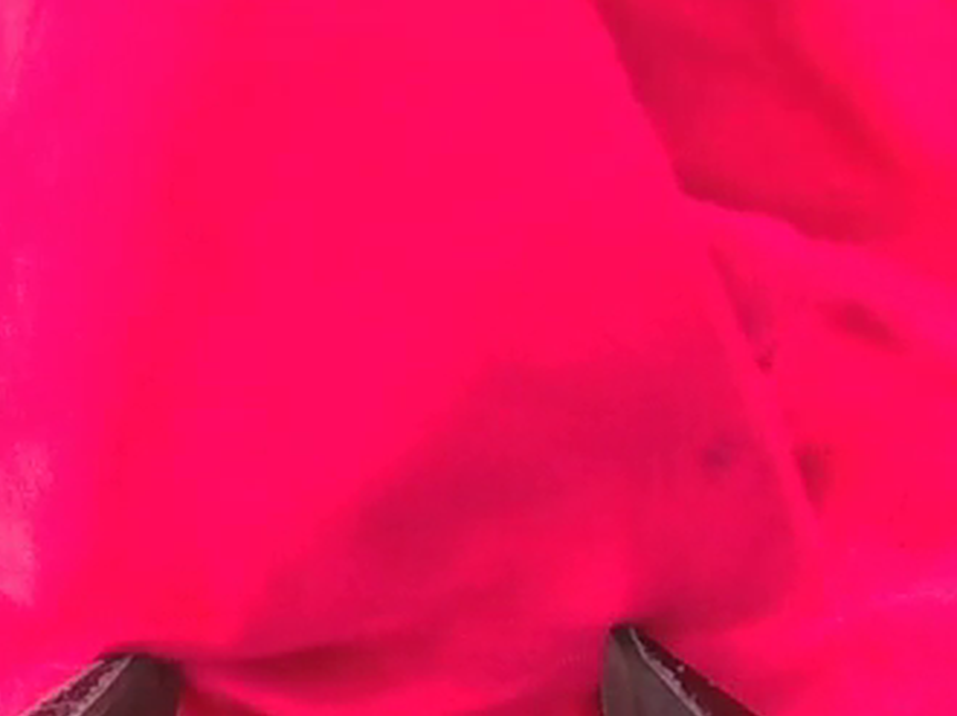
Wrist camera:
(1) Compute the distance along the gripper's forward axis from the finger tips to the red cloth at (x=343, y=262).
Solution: around 2.6 cm
